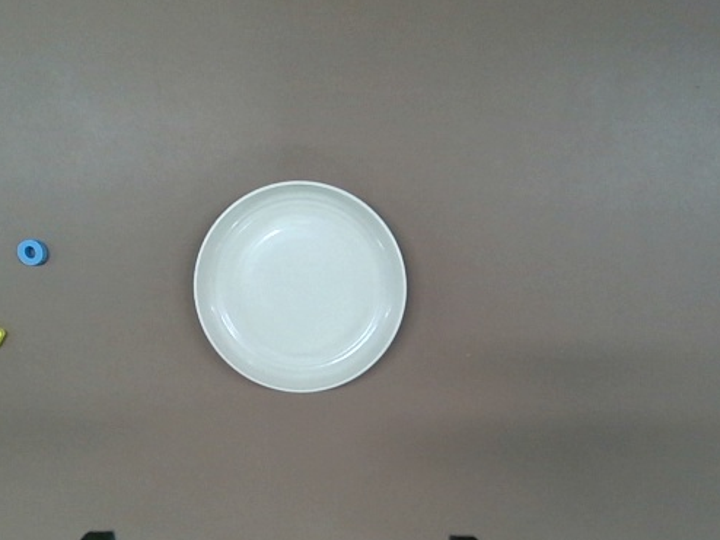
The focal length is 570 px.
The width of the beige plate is 20.1 cm.
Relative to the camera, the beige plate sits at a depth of 54.7 cm.
